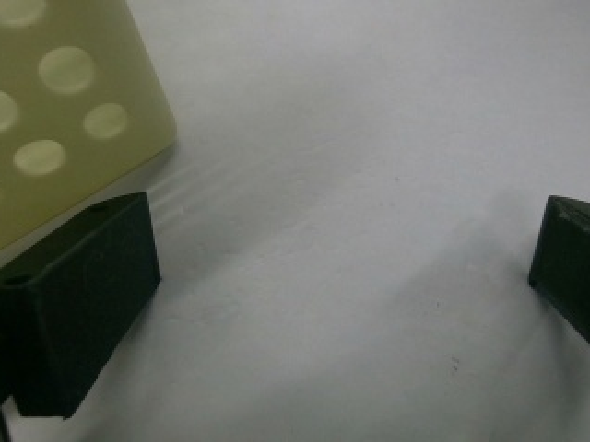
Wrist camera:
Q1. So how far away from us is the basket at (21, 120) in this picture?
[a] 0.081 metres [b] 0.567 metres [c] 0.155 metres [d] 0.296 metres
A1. [a] 0.081 metres

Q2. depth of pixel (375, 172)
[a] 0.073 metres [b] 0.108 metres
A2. [b] 0.108 metres

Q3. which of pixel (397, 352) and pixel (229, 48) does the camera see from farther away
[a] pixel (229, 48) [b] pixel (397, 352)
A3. [a] pixel (229, 48)

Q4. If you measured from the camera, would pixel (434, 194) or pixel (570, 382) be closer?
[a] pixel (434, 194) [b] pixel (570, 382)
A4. [b] pixel (570, 382)

